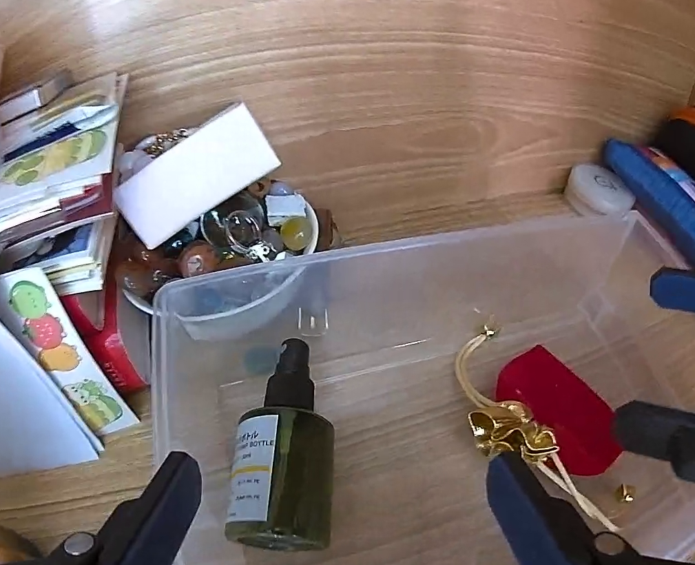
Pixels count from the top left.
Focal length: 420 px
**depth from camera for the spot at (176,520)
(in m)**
0.082

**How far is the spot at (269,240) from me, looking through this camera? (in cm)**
20.7

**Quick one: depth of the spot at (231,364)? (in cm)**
20.7

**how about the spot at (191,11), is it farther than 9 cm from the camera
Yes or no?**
yes

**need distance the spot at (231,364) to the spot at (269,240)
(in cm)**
6.6

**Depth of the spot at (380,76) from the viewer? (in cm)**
24.0

